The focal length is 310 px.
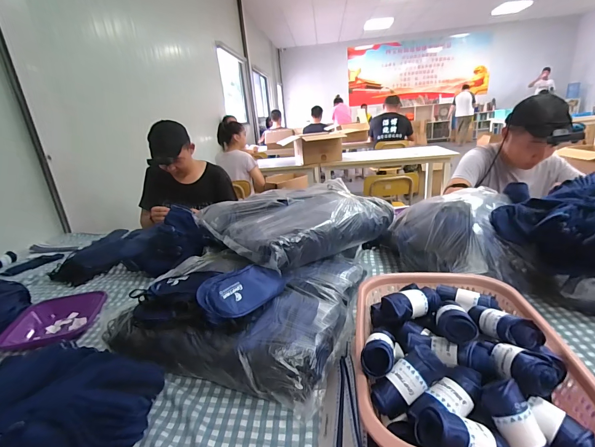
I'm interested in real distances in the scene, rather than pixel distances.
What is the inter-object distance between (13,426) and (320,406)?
0.408m

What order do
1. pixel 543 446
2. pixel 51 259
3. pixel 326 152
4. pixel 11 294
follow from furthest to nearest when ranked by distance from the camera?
1. pixel 326 152
2. pixel 51 259
3. pixel 11 294
4. pixel 543 446

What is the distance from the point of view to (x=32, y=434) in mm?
388

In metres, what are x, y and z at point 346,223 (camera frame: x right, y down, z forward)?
(0.121, 0.001, 0.774)

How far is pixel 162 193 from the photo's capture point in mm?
1625

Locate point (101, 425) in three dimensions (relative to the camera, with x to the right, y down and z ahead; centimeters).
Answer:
(-25.7, 26.5, 41.1)

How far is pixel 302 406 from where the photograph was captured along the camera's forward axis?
45.9 centimetres

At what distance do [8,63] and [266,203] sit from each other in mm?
1244

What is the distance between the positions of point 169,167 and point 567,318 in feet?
4.743

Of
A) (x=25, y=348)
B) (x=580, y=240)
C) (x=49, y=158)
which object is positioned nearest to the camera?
(x=580, y=240)

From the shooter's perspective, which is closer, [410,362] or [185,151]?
[410,362]

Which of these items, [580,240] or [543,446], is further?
[580,240]

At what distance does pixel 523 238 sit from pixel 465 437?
1.689 feet

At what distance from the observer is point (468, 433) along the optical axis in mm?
312

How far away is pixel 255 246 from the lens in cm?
69.0

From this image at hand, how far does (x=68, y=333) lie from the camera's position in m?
0.679

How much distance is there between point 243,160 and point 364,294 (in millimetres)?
2097

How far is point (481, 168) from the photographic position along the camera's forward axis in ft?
4.380

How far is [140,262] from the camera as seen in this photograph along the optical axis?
893mm

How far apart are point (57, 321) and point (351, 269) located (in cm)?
71.4

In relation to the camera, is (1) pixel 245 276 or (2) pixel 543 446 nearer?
(2) pixel 543 446

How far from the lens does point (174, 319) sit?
55.7cm

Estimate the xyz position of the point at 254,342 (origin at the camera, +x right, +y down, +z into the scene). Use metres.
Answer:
(-0.070, 0.196, 0.517)
